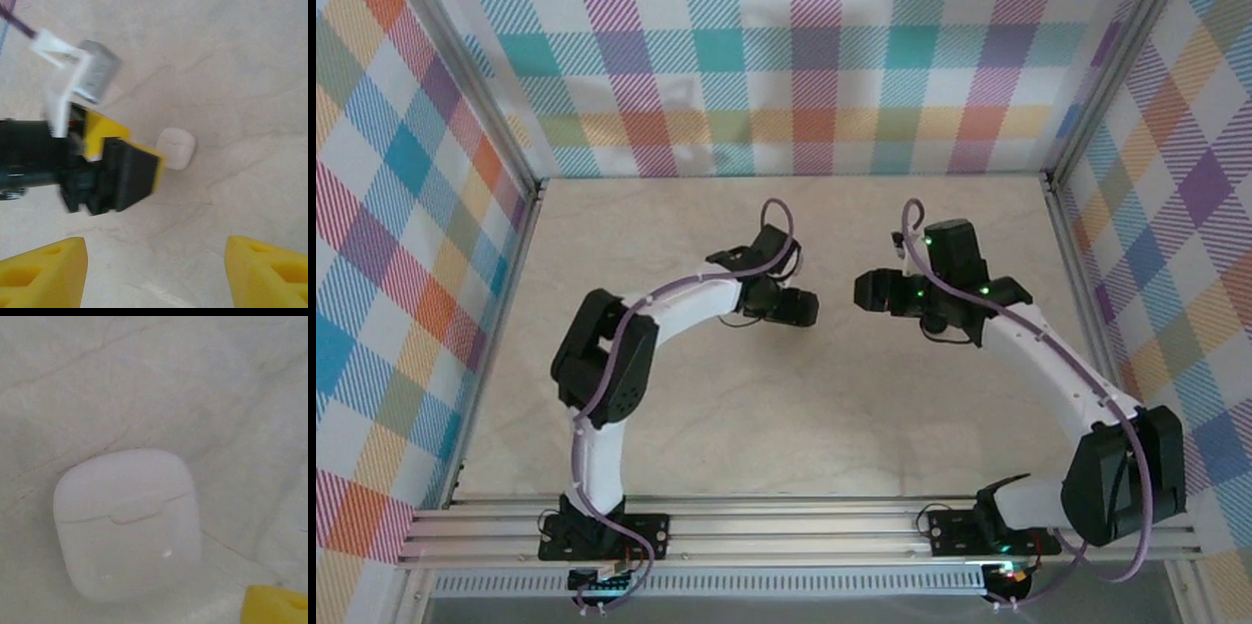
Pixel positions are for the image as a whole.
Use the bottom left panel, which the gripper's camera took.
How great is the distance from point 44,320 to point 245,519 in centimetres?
10.2

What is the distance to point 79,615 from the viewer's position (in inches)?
5.07

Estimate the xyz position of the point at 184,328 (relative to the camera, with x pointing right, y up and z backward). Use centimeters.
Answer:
(1.0, 5.0, -13.7)

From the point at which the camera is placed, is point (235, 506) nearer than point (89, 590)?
No

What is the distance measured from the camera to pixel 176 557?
0.125 metres

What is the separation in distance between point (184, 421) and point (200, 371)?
0.75 inches

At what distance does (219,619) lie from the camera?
5.90 inches

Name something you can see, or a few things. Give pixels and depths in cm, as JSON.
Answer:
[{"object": "white charging case", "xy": [126, 524], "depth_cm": 11.6}]

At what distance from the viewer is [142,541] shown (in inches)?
4.65

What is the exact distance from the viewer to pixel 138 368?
0.431 ft

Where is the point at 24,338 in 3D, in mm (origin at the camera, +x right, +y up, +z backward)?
(-41, 42, -116)

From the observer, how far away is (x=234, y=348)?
14.5 centimetres

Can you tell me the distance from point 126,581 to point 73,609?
0.077 feet

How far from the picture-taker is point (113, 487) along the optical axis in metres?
0.117

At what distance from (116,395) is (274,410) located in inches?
2.48

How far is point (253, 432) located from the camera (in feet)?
0.492
